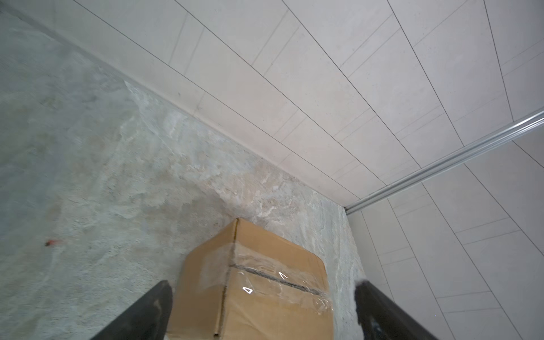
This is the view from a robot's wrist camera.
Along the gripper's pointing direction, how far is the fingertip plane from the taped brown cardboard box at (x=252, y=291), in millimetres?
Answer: 80 millimetres
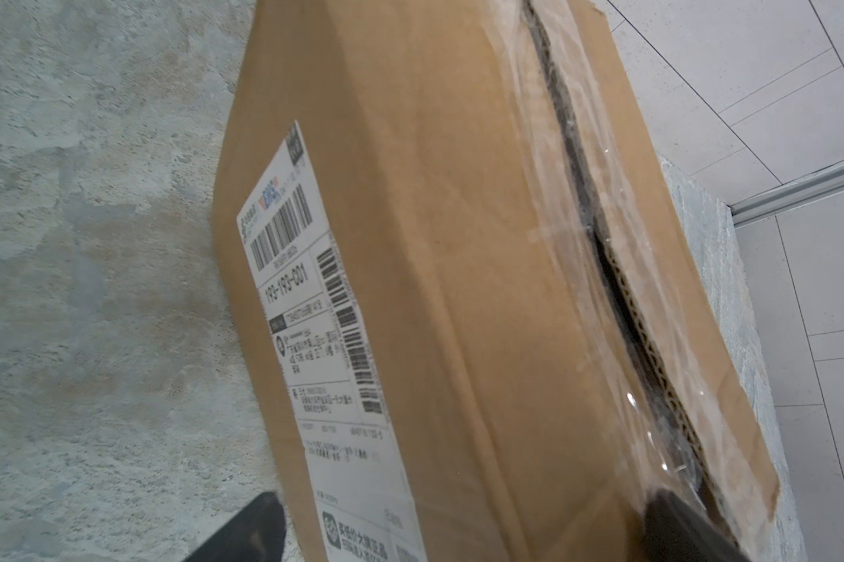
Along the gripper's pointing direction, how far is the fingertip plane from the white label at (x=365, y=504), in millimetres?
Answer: 18 millimetres
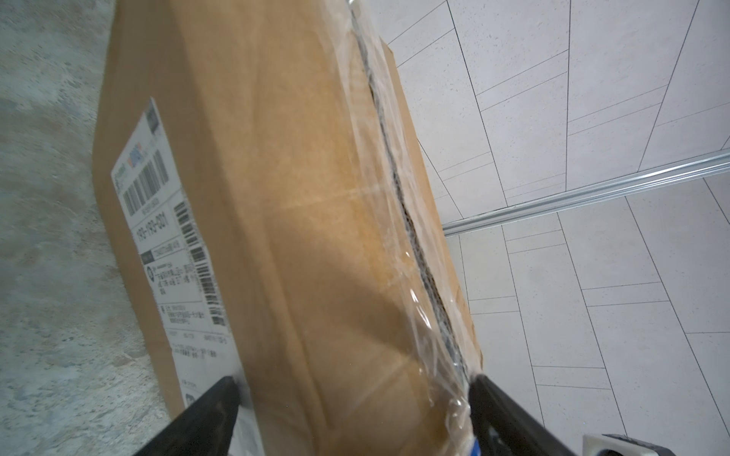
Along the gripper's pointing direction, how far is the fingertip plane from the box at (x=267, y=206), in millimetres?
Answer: 7 millimetres
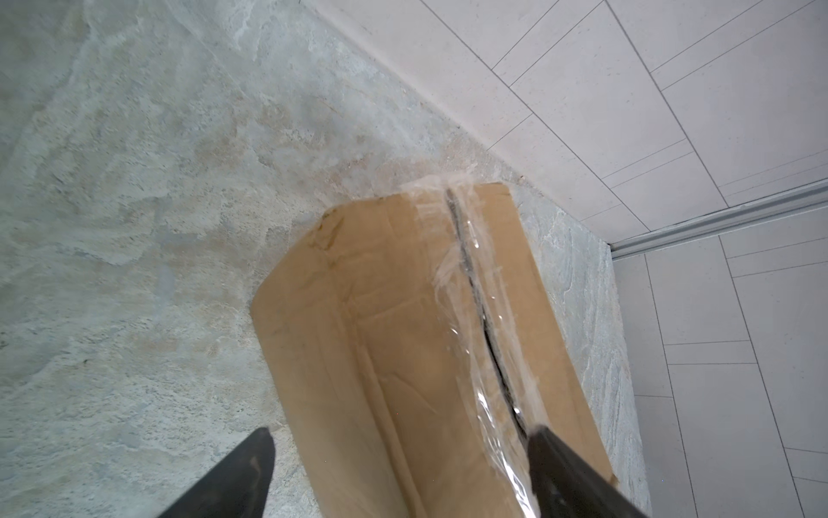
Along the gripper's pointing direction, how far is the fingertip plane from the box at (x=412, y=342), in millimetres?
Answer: 23 millimetres
